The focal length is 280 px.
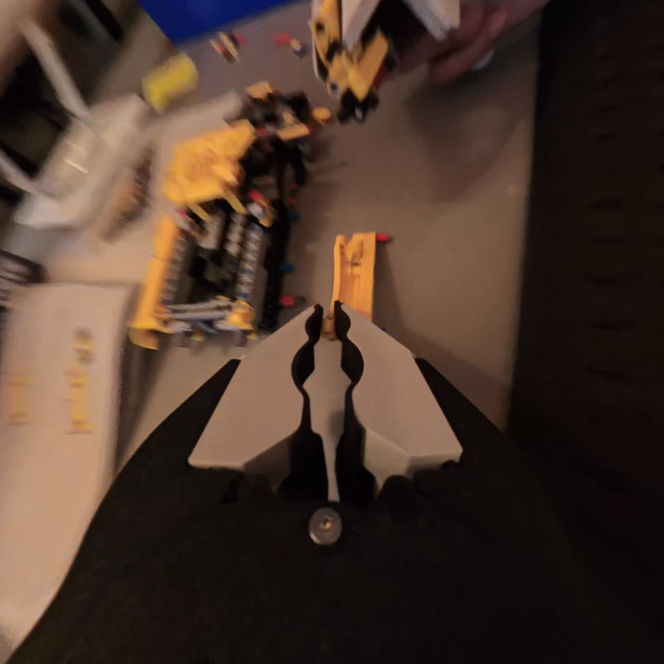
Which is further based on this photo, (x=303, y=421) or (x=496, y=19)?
(x=496, y=19)

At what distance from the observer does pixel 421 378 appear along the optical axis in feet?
0.29

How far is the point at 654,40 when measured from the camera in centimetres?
15.9

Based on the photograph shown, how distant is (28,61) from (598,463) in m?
2.73

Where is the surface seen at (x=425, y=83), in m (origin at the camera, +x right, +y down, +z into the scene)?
(0.079, -0.211, 0.236)

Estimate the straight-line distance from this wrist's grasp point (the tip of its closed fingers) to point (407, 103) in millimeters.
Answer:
207

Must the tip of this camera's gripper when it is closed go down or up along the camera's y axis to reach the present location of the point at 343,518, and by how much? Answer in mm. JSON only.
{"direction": "down", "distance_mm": 49}

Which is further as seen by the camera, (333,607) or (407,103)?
(407,103)

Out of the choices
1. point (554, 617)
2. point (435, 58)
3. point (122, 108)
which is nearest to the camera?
point (554, 617)

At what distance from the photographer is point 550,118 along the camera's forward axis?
0.556 feet

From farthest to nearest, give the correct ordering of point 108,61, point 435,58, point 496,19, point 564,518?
point 108,61 > point 435,58 > point 496,19 > point 564,518

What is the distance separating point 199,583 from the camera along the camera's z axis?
0.141 feet

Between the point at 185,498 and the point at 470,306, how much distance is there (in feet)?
0.53

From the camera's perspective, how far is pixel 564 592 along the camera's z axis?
0.148 feet

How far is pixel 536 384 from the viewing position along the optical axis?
12.7 centimetres

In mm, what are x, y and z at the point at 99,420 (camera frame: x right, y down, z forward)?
(-186, 71, 223)

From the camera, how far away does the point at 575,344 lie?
123 mm

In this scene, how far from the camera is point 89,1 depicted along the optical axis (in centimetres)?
152.0

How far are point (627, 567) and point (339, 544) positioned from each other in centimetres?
12.0

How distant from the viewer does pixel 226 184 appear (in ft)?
0.59

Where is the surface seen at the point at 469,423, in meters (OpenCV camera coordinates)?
(0.036, 0.024, 0.073)

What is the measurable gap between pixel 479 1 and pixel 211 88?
0.33 m

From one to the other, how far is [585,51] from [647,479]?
24.2 cm

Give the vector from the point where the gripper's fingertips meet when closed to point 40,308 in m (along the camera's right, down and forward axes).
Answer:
(-0.298, -0.009, 0.132)

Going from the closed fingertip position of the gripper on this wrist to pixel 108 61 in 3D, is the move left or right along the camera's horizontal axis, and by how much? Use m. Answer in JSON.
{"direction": "left", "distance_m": 2.035}

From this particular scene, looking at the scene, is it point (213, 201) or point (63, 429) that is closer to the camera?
point (213, 201)
